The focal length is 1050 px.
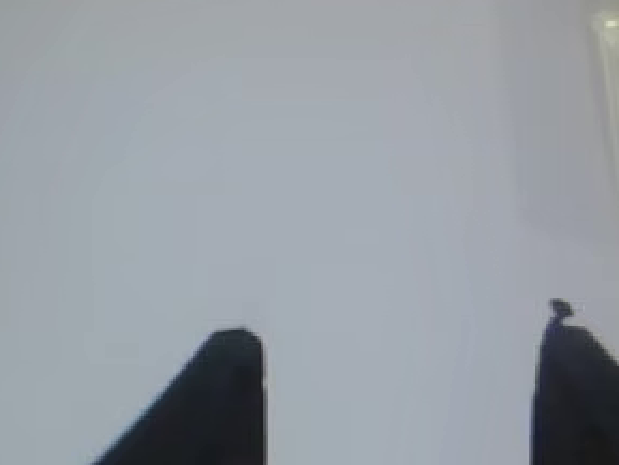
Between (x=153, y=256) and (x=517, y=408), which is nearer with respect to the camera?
(x=517, y=408)

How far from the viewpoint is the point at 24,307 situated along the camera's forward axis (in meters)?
0.417

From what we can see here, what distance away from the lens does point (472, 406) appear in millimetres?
377

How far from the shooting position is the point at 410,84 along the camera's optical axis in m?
0.460

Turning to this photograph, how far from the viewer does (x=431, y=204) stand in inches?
16.70

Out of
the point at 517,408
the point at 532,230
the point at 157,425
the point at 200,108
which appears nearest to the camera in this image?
the point at 157,425

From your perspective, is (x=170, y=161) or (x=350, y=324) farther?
(x=170, y=161)

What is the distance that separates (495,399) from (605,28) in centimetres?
19.0

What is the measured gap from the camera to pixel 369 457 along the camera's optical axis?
371 mm

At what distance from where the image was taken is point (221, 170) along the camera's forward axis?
1.458ft

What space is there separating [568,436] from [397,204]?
0.327 m

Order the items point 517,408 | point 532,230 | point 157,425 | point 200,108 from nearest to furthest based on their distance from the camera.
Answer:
point 157,425
point 517,408
point 532,230
point 200,108

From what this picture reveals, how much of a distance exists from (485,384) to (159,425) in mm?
295

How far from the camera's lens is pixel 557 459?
10.6 centimetres

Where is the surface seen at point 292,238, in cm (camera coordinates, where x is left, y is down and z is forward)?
(0.7, 0.2, 42.2)

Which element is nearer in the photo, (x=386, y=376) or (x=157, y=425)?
(x=157, y=425)

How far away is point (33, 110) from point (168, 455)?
0.402 meters

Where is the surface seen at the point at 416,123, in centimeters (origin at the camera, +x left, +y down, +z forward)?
(-4.6, -4.7, 44.8)

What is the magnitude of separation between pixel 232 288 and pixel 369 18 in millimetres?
153

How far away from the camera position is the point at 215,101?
46.5cm

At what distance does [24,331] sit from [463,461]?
6.71 inches

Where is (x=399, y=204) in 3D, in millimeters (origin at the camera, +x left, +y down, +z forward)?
(-36, -11, 426)

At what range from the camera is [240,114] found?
460mm
